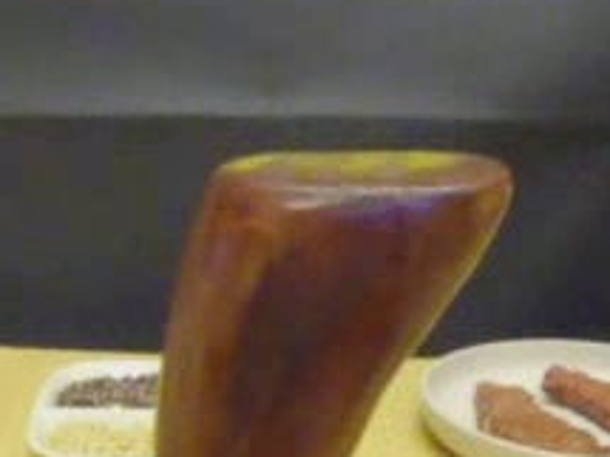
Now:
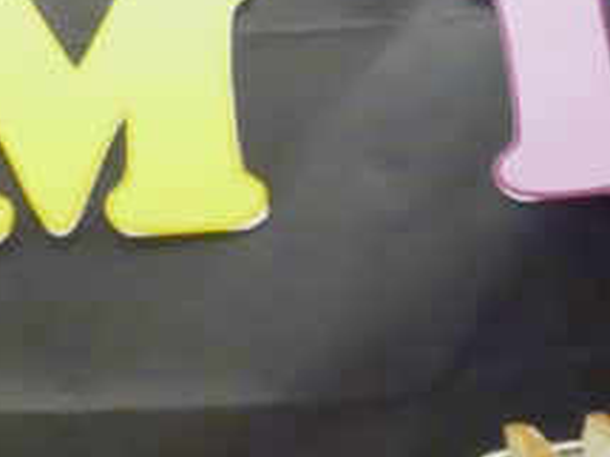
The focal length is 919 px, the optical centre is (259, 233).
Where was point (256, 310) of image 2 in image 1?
[470, 26]
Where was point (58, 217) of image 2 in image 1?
out of view
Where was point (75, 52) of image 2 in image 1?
out of view
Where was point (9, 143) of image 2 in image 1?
out of view
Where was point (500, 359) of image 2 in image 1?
out of view
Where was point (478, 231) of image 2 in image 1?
out of view
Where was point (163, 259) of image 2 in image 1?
out of view
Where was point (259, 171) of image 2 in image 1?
out of view
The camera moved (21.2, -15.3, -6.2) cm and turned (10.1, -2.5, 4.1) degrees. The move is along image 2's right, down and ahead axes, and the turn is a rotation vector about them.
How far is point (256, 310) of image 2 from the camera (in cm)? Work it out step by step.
In image 1: (470, 26)
Lens distortion: too large to triangulate
Depth by eye ≈ 85.5 cm
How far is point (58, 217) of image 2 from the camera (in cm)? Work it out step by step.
In image 1: out of view, so can't triangulate
Depth by eye ≈ 85.5 cm
